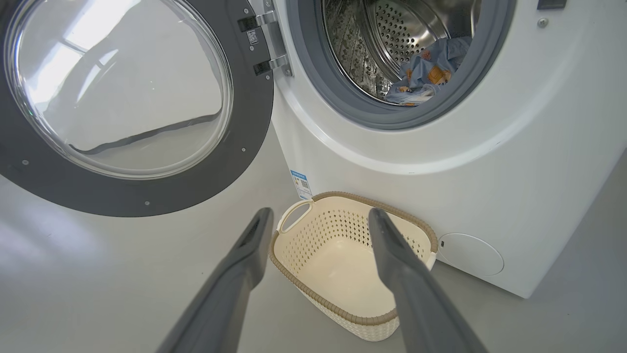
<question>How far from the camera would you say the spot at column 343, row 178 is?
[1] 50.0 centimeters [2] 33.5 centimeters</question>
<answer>[1] 50.0 centimeters</answer>
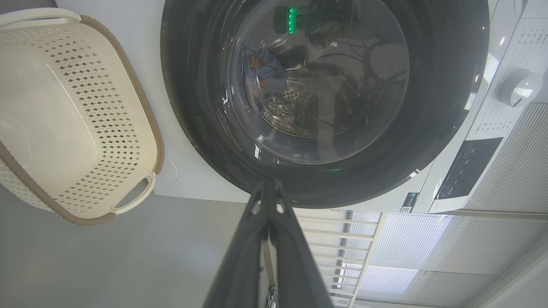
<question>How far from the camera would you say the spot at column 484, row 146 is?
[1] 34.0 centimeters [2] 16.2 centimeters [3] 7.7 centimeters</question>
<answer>[1] 34.0 centimeters</answer>
